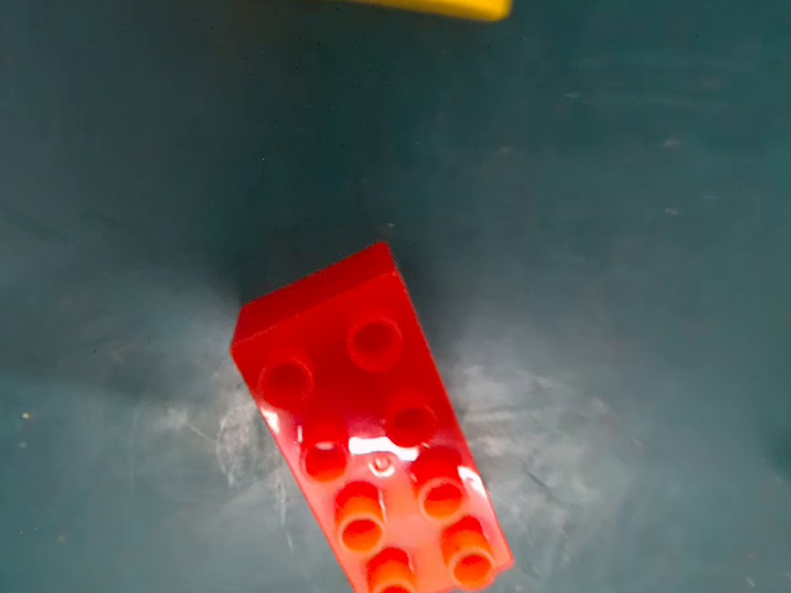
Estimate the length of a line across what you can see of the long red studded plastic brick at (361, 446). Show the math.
Actual span: about 2.9 cm
Edges: (293, 475), (451, 408)
Span in pixels = sqrt((451 - 293)^2 + (475 - 408)^2) = 172 px
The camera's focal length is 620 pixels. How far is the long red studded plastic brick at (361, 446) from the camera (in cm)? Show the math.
Depth = focal length * actual span / span in pixels = 620 * 2.9 / 172 = 10.5 cm
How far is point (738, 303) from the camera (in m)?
0.126
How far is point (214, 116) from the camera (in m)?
0.108
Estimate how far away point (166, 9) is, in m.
0.102
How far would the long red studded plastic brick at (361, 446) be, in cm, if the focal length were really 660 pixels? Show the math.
Depth = focal length * actual span / span in pixels = 660 * 2.9 / 172 = 11.1 cm
